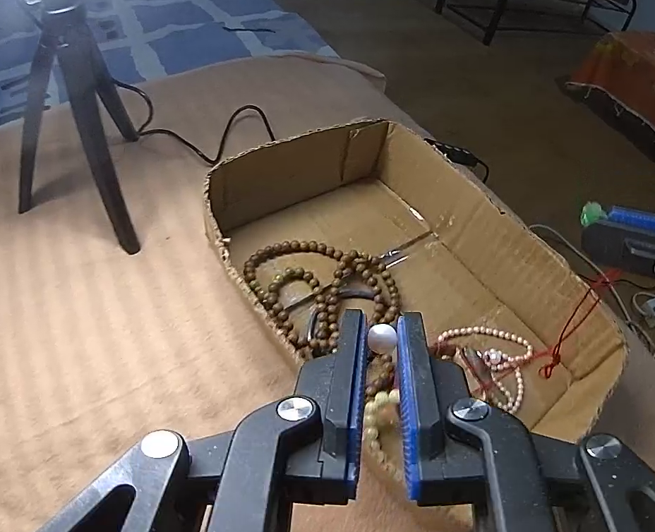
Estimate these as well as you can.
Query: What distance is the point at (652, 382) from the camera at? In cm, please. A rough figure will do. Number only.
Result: 29
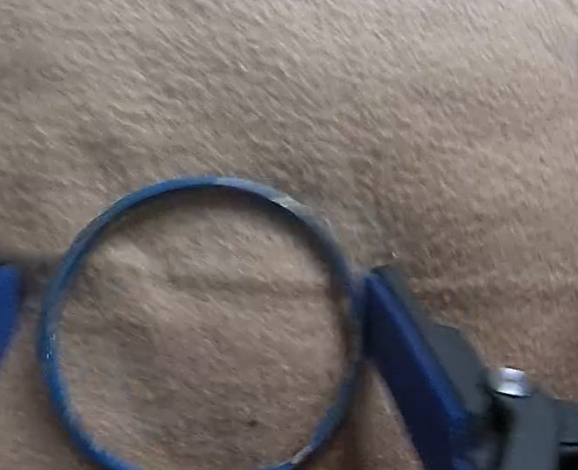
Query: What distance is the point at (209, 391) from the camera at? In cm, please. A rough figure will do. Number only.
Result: 11
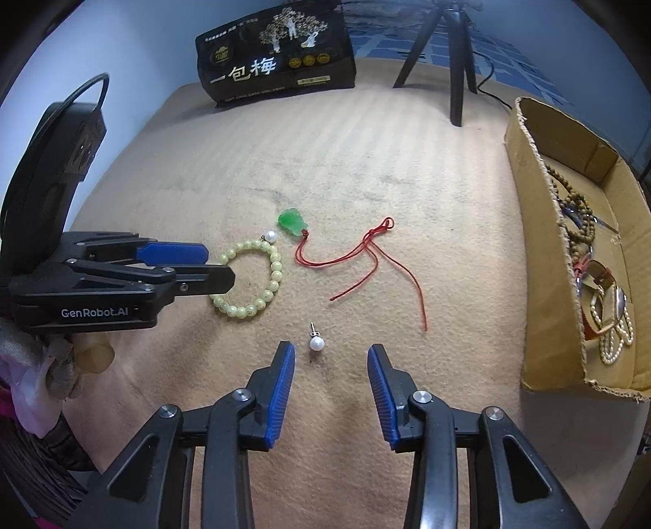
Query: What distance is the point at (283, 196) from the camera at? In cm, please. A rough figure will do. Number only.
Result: 20
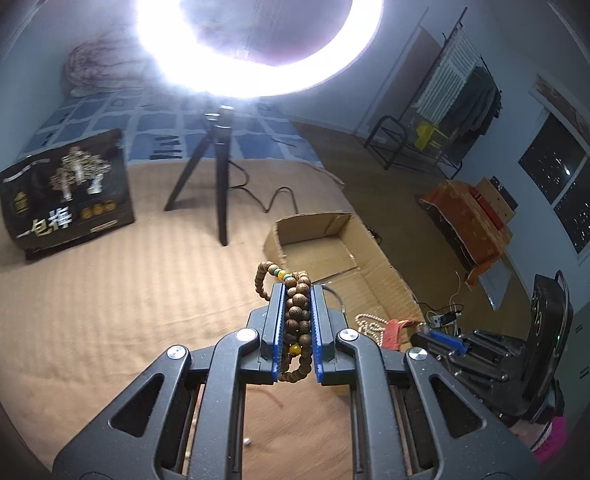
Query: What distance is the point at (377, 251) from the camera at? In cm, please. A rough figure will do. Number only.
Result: 37
